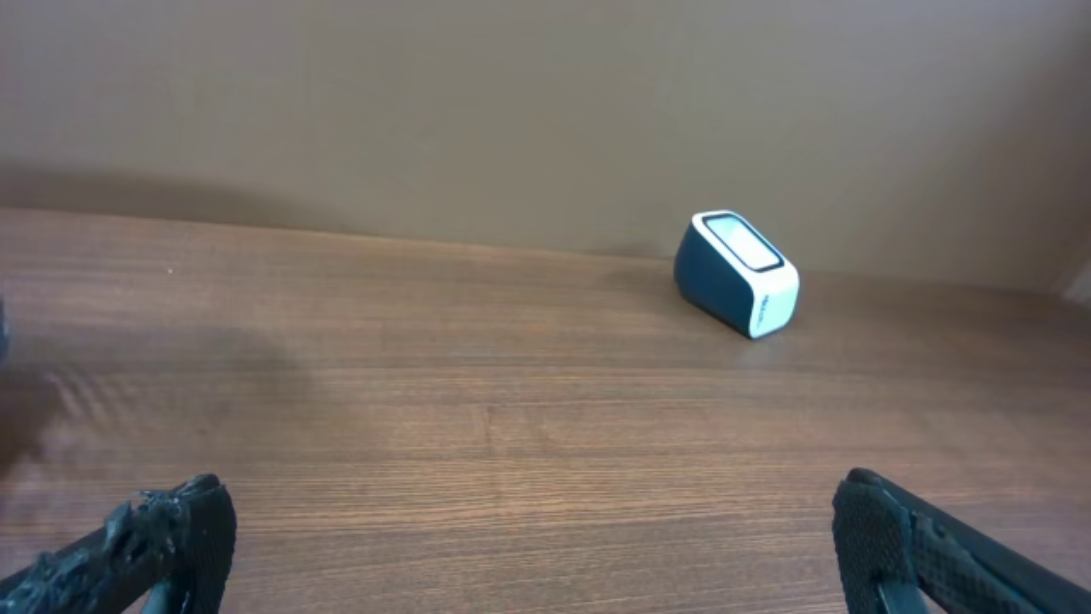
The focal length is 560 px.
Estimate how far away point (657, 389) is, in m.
0.443
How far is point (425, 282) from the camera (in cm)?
53.0
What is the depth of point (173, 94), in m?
0.497
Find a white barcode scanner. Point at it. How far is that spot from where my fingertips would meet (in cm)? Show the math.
Where the fingertips would meet: at (541, 504), depth: about 9.5 cm
White barcode scanner: at (737, 278), depth: about 53.3 cm
Forward = object depth - fingertip depth = 53.3 - 9.5 = 43.8 cm
Right of the fingertips: about 18.4 cm
Down from the fingertips: about -6.2 cm
Straight-line distance = sqrt(forward^2 + right^2 + down^2) = sqrt(43.8^2 + 18.4^2 + (-6.2)^2) = 47.9 cm
